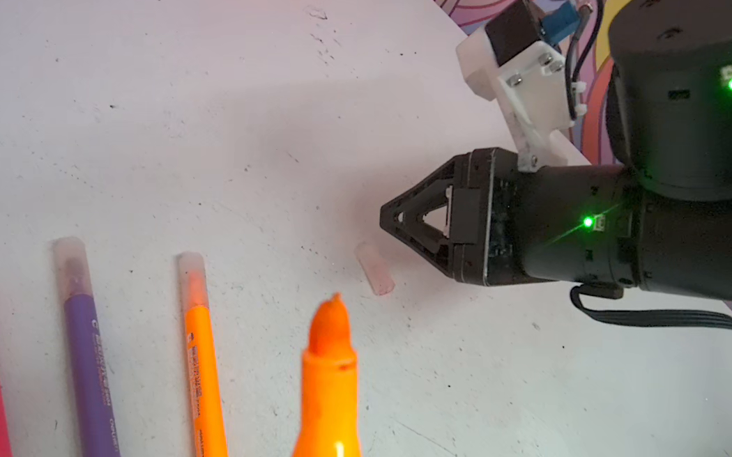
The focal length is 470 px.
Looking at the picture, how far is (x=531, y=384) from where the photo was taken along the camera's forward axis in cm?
36.8

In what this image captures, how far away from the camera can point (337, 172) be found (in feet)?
1.36

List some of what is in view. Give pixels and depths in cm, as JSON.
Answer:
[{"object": "uncapped orange pen", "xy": [325, 414], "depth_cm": 6.8}]

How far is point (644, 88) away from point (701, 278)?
0.09 metres

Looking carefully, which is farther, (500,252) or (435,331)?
(435,331)

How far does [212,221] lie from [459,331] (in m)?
0.20

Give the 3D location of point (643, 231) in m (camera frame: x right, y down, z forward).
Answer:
(0.120, 0.002, 0.221)

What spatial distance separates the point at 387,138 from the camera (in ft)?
1.58

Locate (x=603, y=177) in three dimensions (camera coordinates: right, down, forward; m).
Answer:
(0.111, -0.022, 0.237)

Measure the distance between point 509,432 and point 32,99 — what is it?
39.6 cm

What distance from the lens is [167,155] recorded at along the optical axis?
1.102 ft

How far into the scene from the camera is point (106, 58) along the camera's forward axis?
0.36m

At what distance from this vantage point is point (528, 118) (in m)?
0.28

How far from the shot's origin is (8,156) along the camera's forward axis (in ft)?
0.89

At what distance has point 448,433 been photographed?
308mm

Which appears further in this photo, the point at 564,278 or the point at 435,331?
the point at 435,331

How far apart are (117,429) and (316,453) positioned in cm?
20.1

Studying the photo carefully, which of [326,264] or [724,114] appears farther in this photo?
[326,264]
